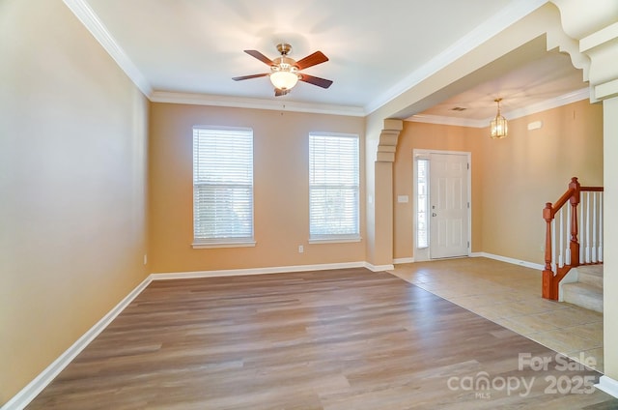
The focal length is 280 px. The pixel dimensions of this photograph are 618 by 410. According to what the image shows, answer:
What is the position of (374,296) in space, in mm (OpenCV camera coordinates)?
(844, 1181, 3564)

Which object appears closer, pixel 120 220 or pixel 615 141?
pixel 615 141

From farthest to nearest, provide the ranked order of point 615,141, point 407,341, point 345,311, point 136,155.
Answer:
point 136,155, point 345,311, point 407,341, point 615,141

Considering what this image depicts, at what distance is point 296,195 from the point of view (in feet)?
15.8

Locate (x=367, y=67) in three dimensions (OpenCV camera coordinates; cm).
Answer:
(72, -171, 342)

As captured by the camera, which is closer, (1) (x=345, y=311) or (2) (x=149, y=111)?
(1) (x=345, y=311)

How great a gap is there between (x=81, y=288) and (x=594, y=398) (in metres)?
3.80

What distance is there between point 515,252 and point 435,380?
14.8ft

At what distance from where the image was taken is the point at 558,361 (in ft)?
6.96

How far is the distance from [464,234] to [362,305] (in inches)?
146

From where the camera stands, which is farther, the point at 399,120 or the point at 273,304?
the point at 399,120

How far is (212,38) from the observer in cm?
278

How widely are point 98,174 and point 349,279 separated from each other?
3.45 meters

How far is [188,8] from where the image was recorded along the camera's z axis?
2.36 metres

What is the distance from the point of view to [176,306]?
10.8 feet

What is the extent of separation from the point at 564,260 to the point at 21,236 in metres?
5.75

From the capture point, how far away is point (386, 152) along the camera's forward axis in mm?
4777

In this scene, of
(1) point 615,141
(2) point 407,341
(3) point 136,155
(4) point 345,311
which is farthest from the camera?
(3) point 136,155

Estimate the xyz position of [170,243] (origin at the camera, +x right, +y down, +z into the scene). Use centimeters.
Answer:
(-219, 60, 434)

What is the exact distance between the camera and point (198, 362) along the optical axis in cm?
215

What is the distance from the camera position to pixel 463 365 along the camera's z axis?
81.9 inches

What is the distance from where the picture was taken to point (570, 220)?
412 centimetres

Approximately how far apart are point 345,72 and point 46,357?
3940 millimetres
